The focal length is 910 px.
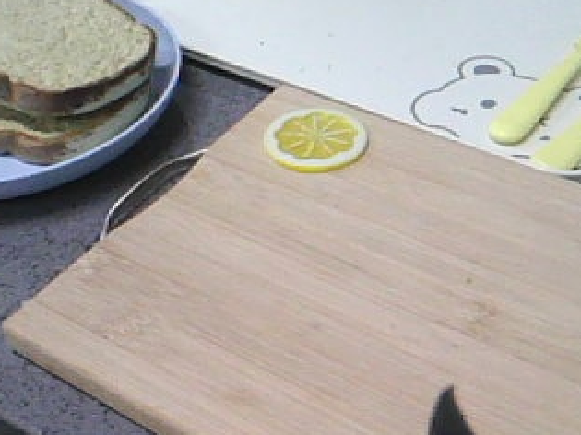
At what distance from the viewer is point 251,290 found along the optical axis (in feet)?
1.410

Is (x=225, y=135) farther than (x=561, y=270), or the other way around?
(x=225, y=135)

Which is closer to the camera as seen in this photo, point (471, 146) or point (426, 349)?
point (426, 349)

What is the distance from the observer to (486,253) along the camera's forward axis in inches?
17.50

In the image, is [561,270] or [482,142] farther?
[482,142]

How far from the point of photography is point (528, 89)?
562 millimetres

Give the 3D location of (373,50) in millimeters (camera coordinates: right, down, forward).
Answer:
(56, -112, 617)

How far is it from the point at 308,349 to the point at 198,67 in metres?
0.274

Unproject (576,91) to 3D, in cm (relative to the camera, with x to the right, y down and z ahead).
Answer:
(17.6, -7.7, 57.0)

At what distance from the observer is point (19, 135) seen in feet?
1.702

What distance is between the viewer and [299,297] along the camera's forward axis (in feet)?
1.394

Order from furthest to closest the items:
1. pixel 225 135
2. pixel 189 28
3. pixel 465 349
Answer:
pixel 189 28, pixel 225 135, pixel 465 349

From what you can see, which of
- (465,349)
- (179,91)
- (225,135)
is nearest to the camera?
(465,349)

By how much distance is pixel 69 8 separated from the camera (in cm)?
56.5

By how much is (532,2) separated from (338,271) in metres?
0.320

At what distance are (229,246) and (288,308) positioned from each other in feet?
0.174

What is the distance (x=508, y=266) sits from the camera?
438mm

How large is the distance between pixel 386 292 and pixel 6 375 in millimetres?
181

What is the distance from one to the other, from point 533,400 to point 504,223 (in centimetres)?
11.0

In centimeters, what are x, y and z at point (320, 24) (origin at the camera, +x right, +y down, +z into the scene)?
(2.1, -13.5, 64.5)

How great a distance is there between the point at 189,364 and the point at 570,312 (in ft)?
0.570

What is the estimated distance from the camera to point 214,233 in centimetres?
46.1

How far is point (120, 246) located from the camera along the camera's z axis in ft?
1.494
